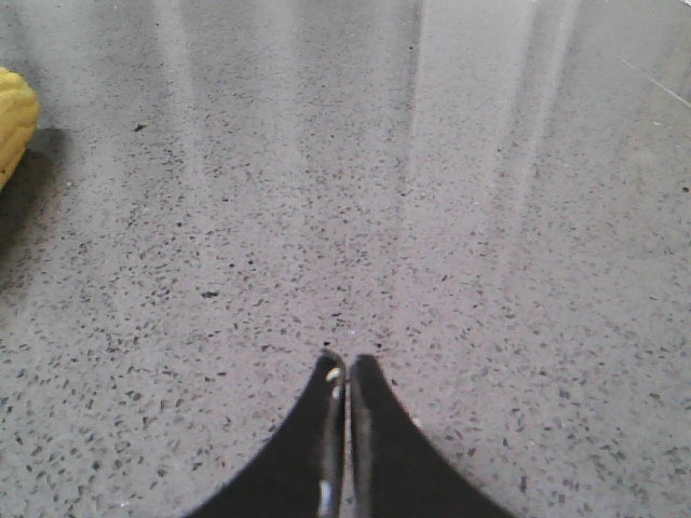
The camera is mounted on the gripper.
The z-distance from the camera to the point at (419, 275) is 8.1 in.
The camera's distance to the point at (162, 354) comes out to 6.8 in.
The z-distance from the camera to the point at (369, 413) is 3.4 in.
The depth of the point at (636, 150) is 11.7 in.
